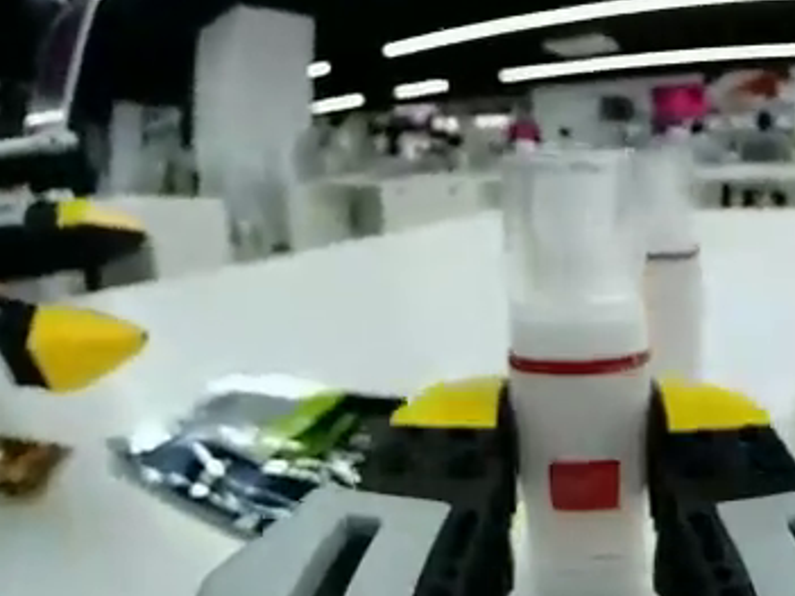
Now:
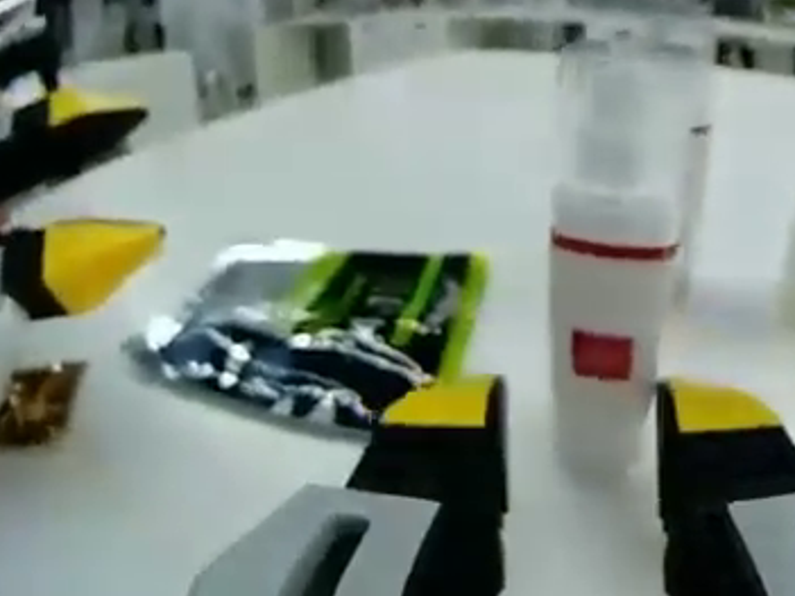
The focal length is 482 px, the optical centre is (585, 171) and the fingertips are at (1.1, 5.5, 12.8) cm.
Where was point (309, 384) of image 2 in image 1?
[277, 506]
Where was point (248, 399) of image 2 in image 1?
[215, 510]
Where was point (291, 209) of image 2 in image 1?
[298, 346]
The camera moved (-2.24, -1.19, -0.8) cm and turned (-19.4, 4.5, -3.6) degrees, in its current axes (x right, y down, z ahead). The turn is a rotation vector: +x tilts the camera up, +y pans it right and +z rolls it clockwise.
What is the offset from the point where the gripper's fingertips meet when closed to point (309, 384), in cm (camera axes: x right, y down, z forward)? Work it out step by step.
Same point in image 1: (277, 506)
Lens distortion: too large to triangulate
Estimated depth ~ 14.9 cm
Right of the camera ~ -10.6 cm
Down from the camera ~ 8.1 cm
From the fingertips = (right, down, depth) - fingertips = (-10.6, 8.1, 14.9) - (1.1, 5.5, 12.8) = (-11.7, 2.6, 2.1) cm
Between the fingers? no
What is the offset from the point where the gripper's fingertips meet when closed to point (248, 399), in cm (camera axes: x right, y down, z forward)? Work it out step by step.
Same point in image 1: (215, 510)
Lens distortion: too large to triangulate
Estimated depth ~ 13.3 cm
Right of the camera ~ -12.7 cm
Down from the camera ~ 8.6 cm
From the fingertips = (right, down, depth) - fingertips = (-12.7, 8.6, 13.3) - (1.1, 5.5, 12.8) = (-13.8, 3.1, 0.5) cm
Between the fingers? no
